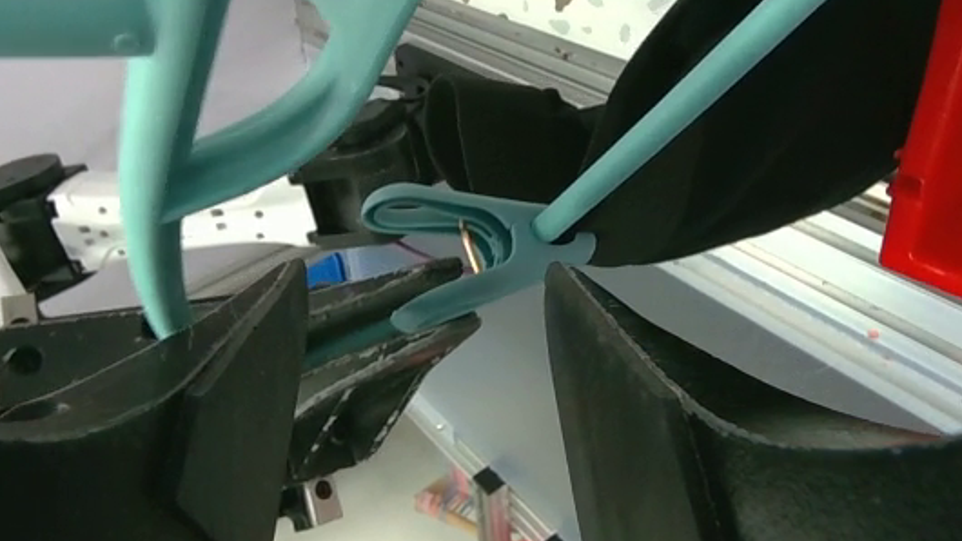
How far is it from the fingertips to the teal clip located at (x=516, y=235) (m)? 0.027m.
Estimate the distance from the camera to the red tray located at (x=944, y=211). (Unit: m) 0.232m.
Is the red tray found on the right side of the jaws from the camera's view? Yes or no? Yes.
